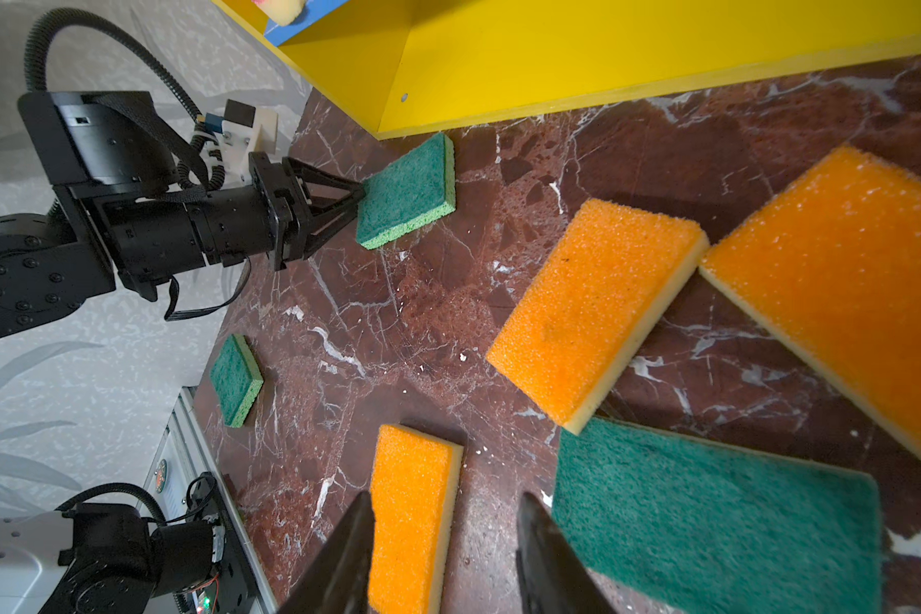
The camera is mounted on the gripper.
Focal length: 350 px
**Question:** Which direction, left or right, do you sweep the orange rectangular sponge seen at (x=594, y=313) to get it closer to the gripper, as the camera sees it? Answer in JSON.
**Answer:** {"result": "left"}

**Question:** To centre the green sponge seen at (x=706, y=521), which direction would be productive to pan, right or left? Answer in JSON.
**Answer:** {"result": "right"}

